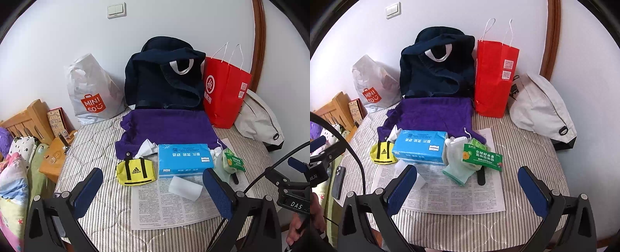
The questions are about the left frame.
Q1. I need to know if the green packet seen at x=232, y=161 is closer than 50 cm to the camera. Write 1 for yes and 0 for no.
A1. 1

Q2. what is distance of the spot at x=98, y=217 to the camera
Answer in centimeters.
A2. 23.9 cm

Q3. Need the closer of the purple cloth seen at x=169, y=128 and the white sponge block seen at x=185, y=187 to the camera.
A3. the white sponge block

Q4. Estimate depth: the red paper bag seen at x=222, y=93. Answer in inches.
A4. 14.7 in

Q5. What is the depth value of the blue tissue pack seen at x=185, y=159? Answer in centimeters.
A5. 30.7 cm

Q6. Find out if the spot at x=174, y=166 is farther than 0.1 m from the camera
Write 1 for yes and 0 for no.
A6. 1

